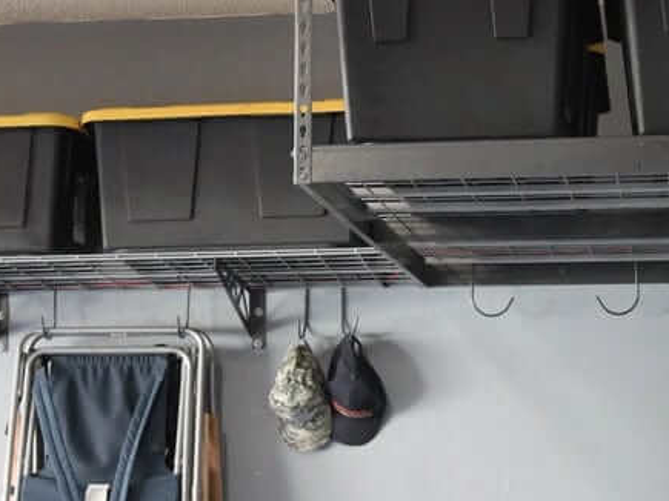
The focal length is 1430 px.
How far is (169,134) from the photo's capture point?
3110 millimetres

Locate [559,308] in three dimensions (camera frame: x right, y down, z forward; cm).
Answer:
(54, 14, 343)

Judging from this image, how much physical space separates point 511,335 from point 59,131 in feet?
3.81

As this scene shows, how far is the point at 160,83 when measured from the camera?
3635 mm

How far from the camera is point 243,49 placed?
3.62 meters

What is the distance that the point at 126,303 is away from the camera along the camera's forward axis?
3.61 metres

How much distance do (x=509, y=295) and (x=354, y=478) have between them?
0.58m

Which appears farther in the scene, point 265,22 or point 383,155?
point 265,22

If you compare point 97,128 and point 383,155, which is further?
point 97,128

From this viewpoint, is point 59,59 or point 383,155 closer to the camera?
point 383,155

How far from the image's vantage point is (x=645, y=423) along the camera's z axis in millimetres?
3357

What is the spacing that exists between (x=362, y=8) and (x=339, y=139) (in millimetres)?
729

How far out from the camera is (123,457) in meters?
3.35

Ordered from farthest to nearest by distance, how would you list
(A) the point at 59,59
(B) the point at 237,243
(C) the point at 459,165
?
(A) the point at 59,59
(B) the point at 237,243
(C) the point at 459,165

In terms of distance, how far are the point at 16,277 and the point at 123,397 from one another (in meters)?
0.39

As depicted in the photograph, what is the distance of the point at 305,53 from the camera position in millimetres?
2310

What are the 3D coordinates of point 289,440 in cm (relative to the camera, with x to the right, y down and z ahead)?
(-11, 46, 344)

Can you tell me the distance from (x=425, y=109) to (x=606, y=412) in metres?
1.38

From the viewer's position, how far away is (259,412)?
3521mm

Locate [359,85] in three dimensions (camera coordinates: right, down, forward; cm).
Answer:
(4, -26, 225)

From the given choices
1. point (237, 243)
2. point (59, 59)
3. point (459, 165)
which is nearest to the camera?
point (459, 165)

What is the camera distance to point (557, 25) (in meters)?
2.23

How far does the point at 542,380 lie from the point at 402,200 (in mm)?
1042
